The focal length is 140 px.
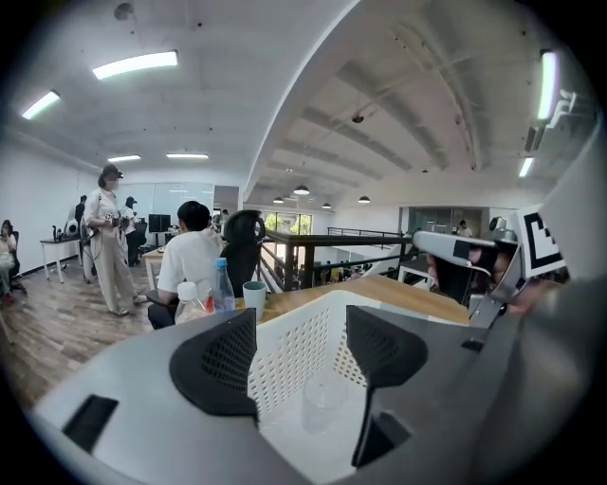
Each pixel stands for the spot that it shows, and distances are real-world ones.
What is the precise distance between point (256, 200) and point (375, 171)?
5589 mm

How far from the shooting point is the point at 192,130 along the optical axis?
285.3cm

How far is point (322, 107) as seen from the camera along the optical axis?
2524 mm

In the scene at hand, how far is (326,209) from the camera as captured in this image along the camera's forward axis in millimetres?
7229

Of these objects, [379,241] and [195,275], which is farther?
[379,241]

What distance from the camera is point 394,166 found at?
15.772ft

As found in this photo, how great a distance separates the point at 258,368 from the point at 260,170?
3155mm

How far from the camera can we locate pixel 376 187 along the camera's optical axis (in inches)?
237.92

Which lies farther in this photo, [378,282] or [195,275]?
[378,282]

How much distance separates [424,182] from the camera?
440.4 cm

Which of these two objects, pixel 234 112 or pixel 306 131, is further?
pixel 306 131

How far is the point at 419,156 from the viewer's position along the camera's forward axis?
375.4 cm

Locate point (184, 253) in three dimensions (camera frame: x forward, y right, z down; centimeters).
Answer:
(58.0, -56.5, 7.6)

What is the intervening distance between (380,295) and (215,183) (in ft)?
17.552

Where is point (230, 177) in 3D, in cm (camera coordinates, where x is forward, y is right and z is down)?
(447.4, -243.9, -210.1)

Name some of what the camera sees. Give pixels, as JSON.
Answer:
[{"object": "clear cup", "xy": [322, 402]}]

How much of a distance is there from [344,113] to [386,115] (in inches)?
38.48

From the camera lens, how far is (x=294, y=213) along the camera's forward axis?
7088mm
